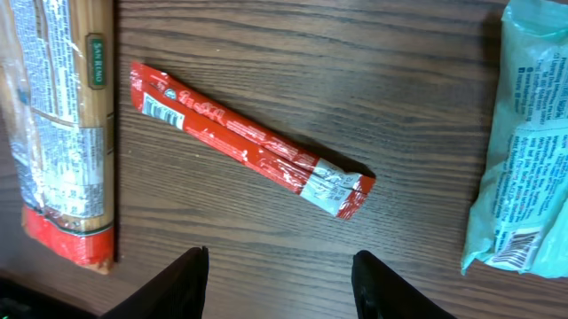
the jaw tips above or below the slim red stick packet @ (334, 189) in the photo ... below
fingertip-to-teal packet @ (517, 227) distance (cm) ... 10.7
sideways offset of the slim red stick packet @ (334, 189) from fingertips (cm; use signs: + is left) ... -2.9
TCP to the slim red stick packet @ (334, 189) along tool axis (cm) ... 6.9
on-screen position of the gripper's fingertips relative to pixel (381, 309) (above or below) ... above
